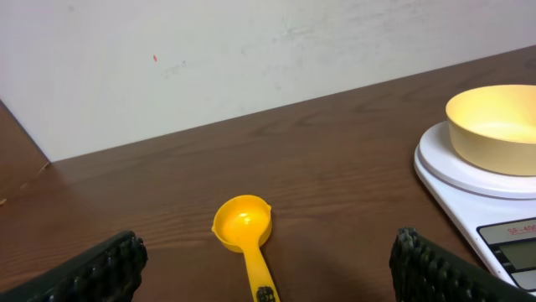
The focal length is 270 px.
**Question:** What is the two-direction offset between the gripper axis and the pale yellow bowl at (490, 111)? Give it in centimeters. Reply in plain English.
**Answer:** The alignment correction needed for the pale yellow bowl at (490, 111) in the end effector's frame is 25.0 cm to the right and 2.3 cm down.

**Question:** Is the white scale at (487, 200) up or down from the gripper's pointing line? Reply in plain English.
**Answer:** In the tool frame, the vertical direction toward the white scale at (487, 200) is down.

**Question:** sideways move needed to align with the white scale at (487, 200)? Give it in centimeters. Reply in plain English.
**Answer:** Relative to the jaws, the side-to-side position of the white scale at (487, 200) is 20.3 cm to the right.

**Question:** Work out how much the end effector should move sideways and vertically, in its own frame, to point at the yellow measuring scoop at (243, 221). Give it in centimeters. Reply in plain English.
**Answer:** The alignment correction needed for the yellow measuring scoop at (243, 221) in gripper coordinates is 3.2 cm to the left and 14.4 cm down.

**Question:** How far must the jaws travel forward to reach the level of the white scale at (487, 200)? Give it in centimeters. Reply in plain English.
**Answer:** In the gripper's forward direction, the gap from the tips to the white scale at (487, 200) measures 13.6 cm.

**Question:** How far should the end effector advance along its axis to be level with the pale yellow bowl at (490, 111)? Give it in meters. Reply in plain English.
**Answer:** Along the gripper's pointing direction, the pale yellow bowl at (490, 111) lies ahead of the fingertips by 0.224 m.

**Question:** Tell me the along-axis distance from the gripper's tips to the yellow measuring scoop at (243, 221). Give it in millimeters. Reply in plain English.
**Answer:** Moving straight along its axis, the tool tip reaches the level of the yellow measuring scoop at (243, 221) after 183 mm.

